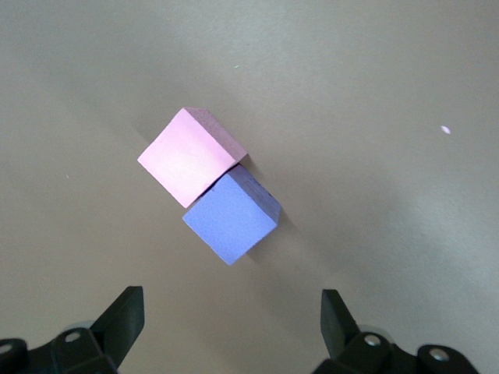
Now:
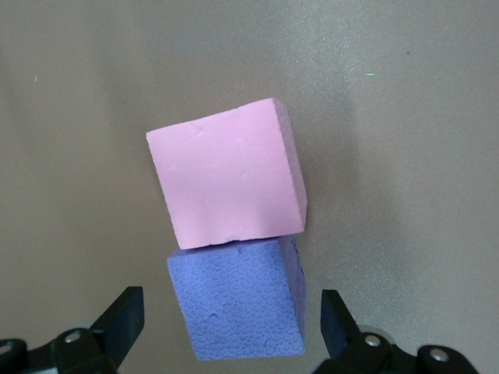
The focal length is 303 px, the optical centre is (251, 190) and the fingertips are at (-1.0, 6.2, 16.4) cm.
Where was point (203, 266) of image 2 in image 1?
[200, 208]
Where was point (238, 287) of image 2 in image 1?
[223, 208]
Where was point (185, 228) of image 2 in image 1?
[182, 195]
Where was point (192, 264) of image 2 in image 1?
[195, 211]
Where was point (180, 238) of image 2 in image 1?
[182, 202]
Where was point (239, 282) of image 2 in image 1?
[222, 206]
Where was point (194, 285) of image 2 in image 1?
[202, 222]
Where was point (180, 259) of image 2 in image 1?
[188, 213]
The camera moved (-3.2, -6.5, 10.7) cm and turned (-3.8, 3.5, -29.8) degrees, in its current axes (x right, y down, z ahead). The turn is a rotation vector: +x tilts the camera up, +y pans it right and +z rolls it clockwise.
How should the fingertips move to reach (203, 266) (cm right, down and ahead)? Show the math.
Match in image 1: (200, 208)
Lens distortion: small
With the camera's turn undone = (200, 208) rotated by (3.8, -3.5, 29.8) degrees = (184, 156)
Disparity in y = 156 - 266 = -110 px
Pixels from centre = 156 - 190 = -34 px
Depth = (focal length × move down - pixels from centre × move ahead) / disparity = (303 × (-6.5) - (-34) × 10.7) / (-110) = (-1969.5 - (-363.8)) / (-110) = -1605.7 / (-110) = 14.6 cm
Right of the camera = (x - centre x) × depth / focal length = (203 - 251) × 14.6 / 303 = -2.3 cm
Down from the camera = (y - centre y) × depth / focal length = (266 - 190) × 14.6 / 303 = 3.7 cm
Offset = (right, down, depth) - fingertips = (-2.3, 3.7, 14.6) - (-1.0, 6.2, 16.4) = (-1.3, -2.5, -1.8) cm
If I closed now, would that point be between the fingertips? no
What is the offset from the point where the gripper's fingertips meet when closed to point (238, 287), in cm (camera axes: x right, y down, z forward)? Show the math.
Match in image 1: (223, 208)
Lens distortion: small
With the camera's turn undone = (223, 208) rotated by (3.8, -3.5, 29.8) degrees = (205, 168)
Disparity in y = 168 - 287 = -119 px
Pixels from centre = 168 - 190 = -22 px
Depth = (focal length × move down - pixels from centre × move ahead) / disparity = (303 × (-6.5) - (-22) × 10.7) / (-119) = (-1969.5 - (-235.4)) / (-119) = -1734.1 / (-119) = 14.6 cm
Right of the camera = (x - centre x) × depth / focal length = (238 - 251) × 14.6 / 303 = -0.6 cm
Down from the camera = (y - centre y) × depth / focal length = (287 - 190) × 14.6 / 303 = 4.7 cm
Offset = (right, down, depth) - fingertips = (-0.6, 4.7, 14.6) - (-1.0, 6.2, 16.4) = (0.4, -1.5, -1.8) cm
If I closed now, would that point be between the fingertips? maybe
